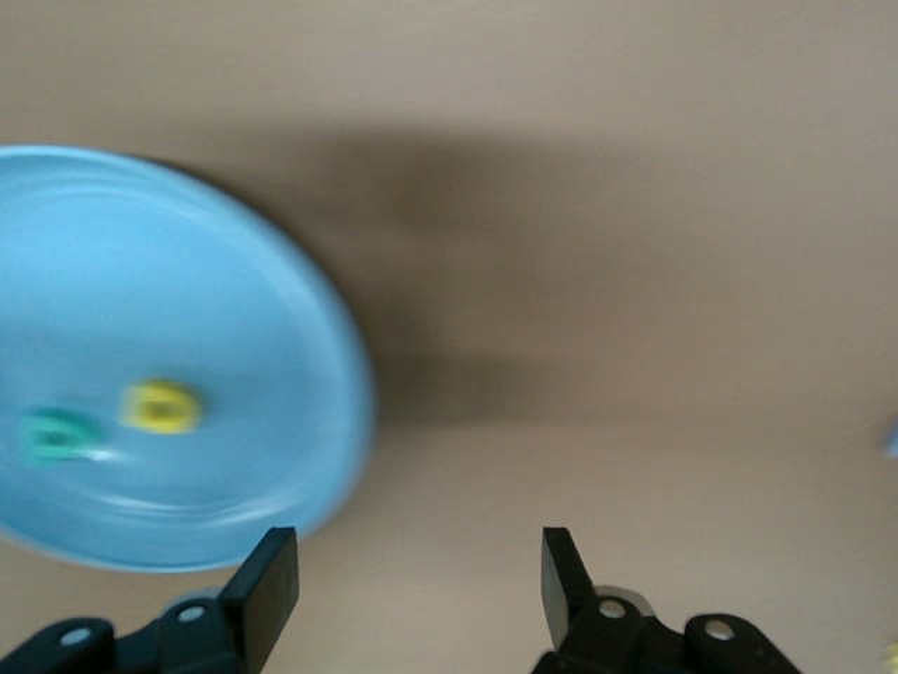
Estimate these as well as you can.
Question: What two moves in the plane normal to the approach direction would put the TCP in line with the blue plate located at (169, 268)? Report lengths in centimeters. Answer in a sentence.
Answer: The move is 10.5 centimeters to the left and 8.7 centimeters up.

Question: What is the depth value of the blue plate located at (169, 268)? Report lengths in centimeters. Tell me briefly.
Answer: 21.8 centimeters or so.

